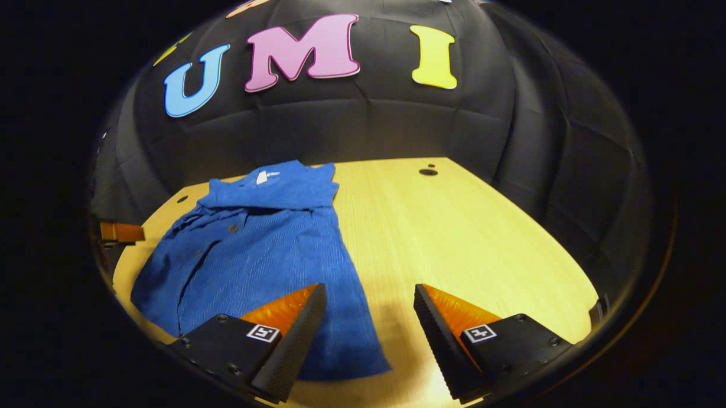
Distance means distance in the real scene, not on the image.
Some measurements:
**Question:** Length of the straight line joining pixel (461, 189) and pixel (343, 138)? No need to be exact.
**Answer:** 0.39m.

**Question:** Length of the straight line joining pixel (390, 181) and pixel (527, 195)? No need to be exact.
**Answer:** 0.60m.

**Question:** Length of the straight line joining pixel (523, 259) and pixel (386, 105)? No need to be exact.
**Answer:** 0.55m.

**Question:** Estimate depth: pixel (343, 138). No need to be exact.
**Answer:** 0.57m.

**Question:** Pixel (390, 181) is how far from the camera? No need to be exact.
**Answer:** 0.47m.

